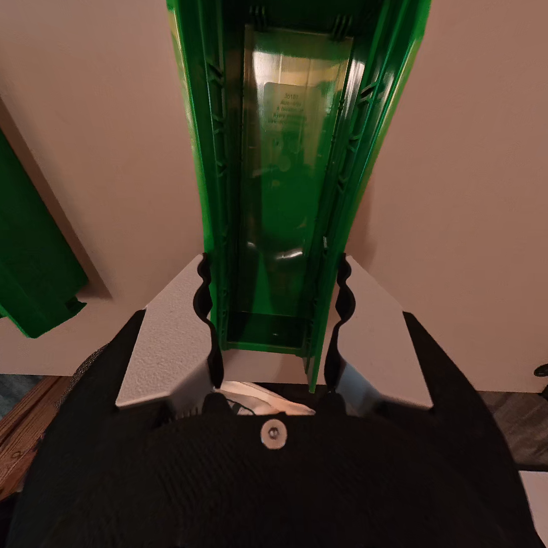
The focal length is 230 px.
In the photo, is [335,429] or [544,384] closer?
[335,429]

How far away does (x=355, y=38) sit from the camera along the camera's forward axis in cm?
15.0

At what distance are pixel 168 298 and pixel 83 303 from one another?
0.982 feet

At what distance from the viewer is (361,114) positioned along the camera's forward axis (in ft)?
0.430

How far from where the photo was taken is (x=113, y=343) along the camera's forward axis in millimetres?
74

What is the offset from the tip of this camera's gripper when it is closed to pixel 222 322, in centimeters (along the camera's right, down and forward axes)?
(-4.5, 5.7, 4.8)

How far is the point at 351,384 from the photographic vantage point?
0.222 ft

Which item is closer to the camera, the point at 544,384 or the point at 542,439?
the point at 544,384

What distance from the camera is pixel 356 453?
47mm

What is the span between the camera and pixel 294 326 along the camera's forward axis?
0.834 feet

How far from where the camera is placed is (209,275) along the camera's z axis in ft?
0.410

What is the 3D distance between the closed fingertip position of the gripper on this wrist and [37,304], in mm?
273

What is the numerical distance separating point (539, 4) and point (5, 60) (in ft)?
1.396

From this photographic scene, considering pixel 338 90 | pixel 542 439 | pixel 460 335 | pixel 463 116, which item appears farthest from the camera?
pixel 542 439

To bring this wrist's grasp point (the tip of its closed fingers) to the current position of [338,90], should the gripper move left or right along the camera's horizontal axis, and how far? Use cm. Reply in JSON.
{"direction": "right", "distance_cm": 4.6}

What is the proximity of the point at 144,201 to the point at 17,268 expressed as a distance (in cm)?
13.7

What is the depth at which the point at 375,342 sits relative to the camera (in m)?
0.075

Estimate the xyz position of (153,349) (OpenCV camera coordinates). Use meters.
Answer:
(-0.038, 0.024, 0.072)

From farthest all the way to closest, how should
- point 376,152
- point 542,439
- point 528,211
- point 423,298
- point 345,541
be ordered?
point 542,439
point 423,298
point 528,211
point 376,152
point 345,541

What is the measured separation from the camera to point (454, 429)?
5.4 centimetres

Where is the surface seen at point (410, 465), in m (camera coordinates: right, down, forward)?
(0.027, 0.038, 0.045)

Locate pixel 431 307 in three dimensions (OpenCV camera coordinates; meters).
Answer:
(0.219, 0.046, 0.318)

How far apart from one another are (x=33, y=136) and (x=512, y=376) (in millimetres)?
727

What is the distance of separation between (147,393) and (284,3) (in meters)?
0.207

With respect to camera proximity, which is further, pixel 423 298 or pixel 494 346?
pixel 494 346

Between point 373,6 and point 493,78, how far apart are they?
0.144 m

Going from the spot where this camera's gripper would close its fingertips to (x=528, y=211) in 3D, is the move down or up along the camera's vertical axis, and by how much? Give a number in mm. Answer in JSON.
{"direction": "up", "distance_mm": 52}
